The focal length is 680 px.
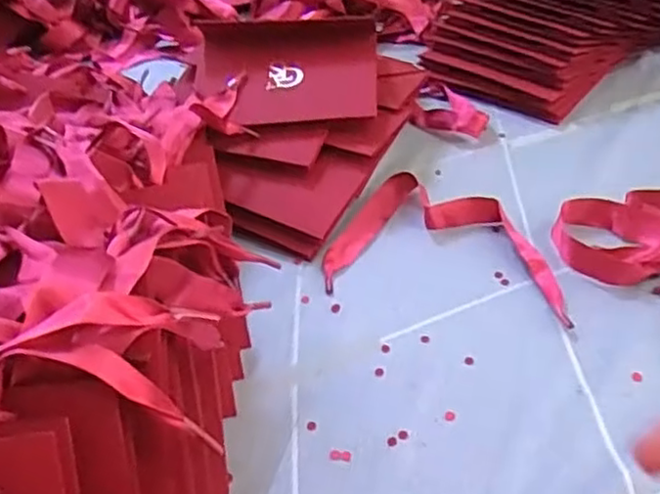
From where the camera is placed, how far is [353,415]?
14.35 inches

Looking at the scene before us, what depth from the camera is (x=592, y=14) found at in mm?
585

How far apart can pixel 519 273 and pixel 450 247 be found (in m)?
0.05

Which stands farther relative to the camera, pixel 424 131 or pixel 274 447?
pixel 424 131

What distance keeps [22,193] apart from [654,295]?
0.38 metres

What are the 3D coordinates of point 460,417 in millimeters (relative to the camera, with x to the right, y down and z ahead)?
(69, 90, 359)

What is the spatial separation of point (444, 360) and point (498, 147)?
233 mm

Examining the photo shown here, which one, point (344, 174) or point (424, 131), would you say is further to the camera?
point (424, 131)

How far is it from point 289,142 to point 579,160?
0.23 meters

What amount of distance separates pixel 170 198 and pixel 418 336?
0.17m

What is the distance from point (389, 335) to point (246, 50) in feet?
0.92

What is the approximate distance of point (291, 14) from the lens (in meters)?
0.74

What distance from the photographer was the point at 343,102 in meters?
0.50

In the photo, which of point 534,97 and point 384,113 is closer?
point 384,113

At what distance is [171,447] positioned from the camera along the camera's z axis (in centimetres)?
28.5

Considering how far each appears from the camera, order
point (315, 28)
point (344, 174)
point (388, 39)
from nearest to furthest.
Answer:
point (344, 174), point (315, 28), point (388, 39)

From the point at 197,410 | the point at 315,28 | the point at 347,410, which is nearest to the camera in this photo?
the point at 197,410

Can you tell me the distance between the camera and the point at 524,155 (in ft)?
1.78

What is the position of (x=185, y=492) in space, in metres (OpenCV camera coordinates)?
(-0.063, 0.107, 0.295)

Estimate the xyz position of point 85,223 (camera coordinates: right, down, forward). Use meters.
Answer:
(-0.127, -0.012, 0.352)

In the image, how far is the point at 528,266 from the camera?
1.414ft

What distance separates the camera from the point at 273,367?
0.39 meters

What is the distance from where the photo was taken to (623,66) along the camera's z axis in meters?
0.64
